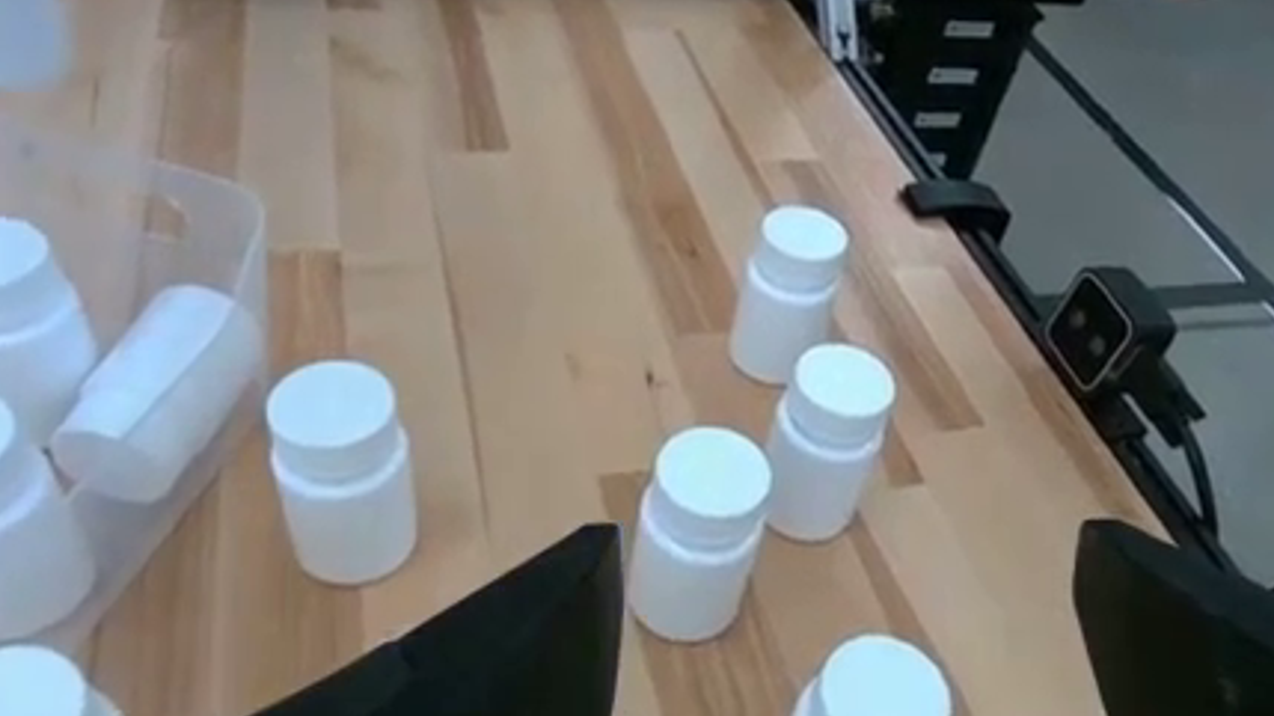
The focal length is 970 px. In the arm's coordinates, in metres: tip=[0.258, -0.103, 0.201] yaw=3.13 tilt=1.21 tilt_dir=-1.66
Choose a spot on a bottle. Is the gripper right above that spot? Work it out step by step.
Bottle: pixel (702, 503)
Spot straight below the gripper: below the image
Gap right in the image ≈ -0.006 m
Gap up in the image ≈ 0.125 m
Image right, in the arm's axes = (cos(yaw), sin(yaw)) = (cos(3.13), sin(3.13)) = (-1.000, 0.012)
Image up, in the arm's axes = (-sin(yaw), cos(yaw)) = (-0.012, -1.000)
Move = gap right × image right + gap up × image up = -0.006 × (-1.000, 0.012) + 0.125 × (-0.012, -1.000) = (0.005, -0.125) m
Target = tip + move = (0.258, -0.103) + (0.005, -0.125) = (0.263, -0.228) m
Length of the move = √(0.005² + (-0.125)²) = 0.125 m
Lined up (within 0.02 m)? 0.125 ≥ 0.02, so no
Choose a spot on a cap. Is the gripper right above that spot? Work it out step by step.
Cap: pixel (880, 699)
Spot straight below the gripper: below the image
Gap right in the image ≈ 0.045 m
Gap up in the image ≈ 0.069 m
Image right, in the arm's axes = (cos(yaw), sin(yaw)) = (cos(3.13), sin(3.13)) = (-1.000, 0.012)
Image up, in the arm's axes = (-sin(yaw), cos(yaw)) = (-0.012, -1.000)
Move = gap right × image right + gap up × image up = 0.045 × (-1.000, 0.012) + 0.069 × (-0.012, -1.000) = (-0.046, -0.068) m
Target = tip + move = (0.258, -0.103) + (-0.046, -0.068) = (0.212, -0.171) m
Length of the move = √((-0.046)² + (-0.068)²) = 0.082 m
Lined up (within 0.02 m)? 0.082 ≥ 0.02, so no
